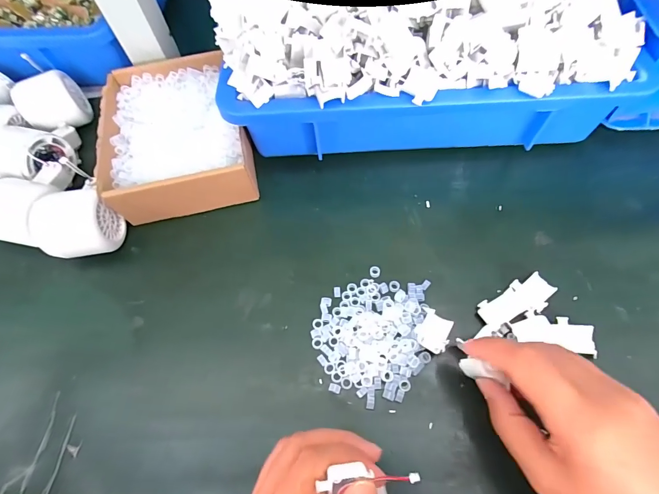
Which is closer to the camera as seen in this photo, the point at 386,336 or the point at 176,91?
the point at 386,336

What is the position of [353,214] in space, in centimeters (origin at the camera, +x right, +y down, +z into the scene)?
(2.3, -3.2, 34.5)

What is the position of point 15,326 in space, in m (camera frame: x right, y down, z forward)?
(-0.282, 0.072, 0.324)

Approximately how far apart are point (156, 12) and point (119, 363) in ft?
1.145

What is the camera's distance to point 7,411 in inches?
11.01

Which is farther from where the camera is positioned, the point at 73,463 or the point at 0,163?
the point at 0,163

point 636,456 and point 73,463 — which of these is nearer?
point 636,456

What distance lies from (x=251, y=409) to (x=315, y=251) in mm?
141

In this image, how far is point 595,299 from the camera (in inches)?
11.53

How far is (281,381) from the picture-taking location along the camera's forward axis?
0.921ft

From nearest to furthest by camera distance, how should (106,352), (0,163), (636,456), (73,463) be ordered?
(636,456) < (73,463) < (106,352) < (0,163)

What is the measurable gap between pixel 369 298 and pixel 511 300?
116mm

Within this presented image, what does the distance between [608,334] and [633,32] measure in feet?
0.823

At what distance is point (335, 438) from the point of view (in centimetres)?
21.0

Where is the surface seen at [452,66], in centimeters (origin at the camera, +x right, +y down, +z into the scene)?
(10.1, -14.8, 28.9)

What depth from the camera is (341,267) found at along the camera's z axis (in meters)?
0.320

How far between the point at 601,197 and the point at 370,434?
12.12 inches

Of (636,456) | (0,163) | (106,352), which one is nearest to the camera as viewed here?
(636,456)

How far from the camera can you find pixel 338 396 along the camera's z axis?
273 millimetres

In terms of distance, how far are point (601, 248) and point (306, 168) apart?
288mm

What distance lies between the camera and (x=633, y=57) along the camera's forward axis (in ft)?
0.925

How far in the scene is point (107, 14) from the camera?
34.8cm

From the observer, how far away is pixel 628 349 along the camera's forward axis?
27.3cm
